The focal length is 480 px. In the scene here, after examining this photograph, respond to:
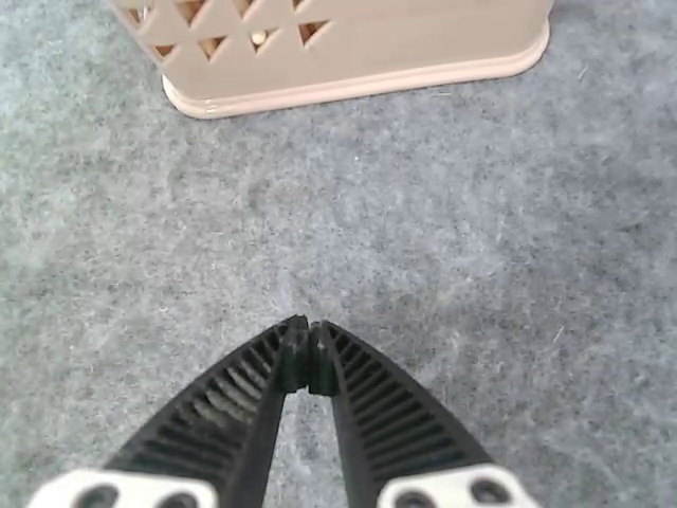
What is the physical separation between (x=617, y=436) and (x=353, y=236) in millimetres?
101

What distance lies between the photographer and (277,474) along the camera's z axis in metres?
0.148

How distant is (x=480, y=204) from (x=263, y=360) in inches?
3.74

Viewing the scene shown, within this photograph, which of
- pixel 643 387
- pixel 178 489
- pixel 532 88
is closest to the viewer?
pixel 178 489

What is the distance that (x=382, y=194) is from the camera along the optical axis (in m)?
0.169

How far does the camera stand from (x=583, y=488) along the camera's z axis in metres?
0.139

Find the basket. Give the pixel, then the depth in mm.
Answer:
(360, 64), 168 mm

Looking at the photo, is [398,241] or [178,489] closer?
[178,489]

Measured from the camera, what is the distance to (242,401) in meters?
0.094

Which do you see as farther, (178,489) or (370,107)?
(370,107)

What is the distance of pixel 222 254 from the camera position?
0.168m

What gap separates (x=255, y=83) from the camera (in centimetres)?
17.3

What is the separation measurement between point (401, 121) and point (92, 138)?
0.119 m

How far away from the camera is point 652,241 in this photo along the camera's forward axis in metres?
0.156

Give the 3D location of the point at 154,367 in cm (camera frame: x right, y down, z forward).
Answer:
(-6.4, 3.8, 15.9)

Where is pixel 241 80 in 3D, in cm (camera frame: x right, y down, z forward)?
(-3.8, -6.2, 17.1)

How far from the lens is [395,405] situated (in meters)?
0.094

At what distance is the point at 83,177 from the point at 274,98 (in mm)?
78
